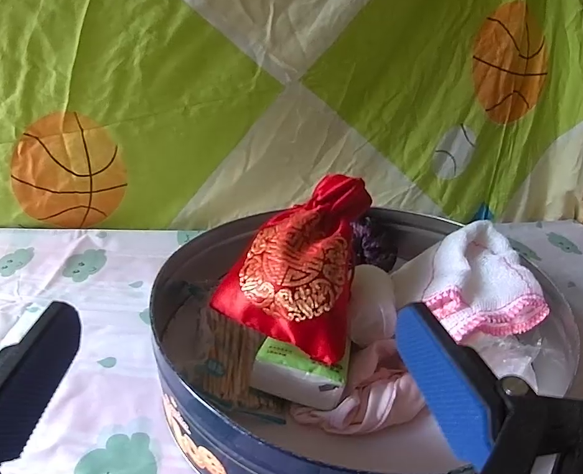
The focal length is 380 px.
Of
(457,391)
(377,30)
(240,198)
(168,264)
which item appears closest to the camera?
(457,391)

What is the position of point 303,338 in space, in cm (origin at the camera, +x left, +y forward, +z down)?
(-0.7, 19.5, 5.3)

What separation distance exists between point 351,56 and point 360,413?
336mm

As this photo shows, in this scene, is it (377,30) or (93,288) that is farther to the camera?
(377,30)

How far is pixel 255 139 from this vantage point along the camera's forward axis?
39.4 centimetres

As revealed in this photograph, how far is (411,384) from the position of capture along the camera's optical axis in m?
0.201

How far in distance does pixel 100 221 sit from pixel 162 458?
0.319 m

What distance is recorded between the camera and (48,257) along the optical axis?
0.358 m

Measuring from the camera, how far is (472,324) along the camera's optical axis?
195 millimetres

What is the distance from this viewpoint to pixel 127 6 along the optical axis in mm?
291

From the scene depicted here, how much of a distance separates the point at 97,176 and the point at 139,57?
139 millimetres

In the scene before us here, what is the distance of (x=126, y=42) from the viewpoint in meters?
0.307

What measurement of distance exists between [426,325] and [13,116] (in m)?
0.422

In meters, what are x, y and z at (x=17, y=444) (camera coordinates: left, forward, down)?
(0.058, 0.059, 0.049)

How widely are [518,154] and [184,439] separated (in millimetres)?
504

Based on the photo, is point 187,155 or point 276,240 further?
point 187,155

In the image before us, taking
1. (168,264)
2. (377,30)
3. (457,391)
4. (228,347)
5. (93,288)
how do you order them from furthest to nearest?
(377,30), (93,288), (168,264), (228,347), (457,391)

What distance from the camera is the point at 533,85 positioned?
1.331ft

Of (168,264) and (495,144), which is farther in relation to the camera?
(495,144)

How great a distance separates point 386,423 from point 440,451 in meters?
0.038

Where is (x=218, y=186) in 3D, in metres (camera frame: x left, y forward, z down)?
(0.081, 0.419, -0.057)

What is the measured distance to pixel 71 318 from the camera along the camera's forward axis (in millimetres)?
92

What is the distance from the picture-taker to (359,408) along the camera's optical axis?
0.190 m
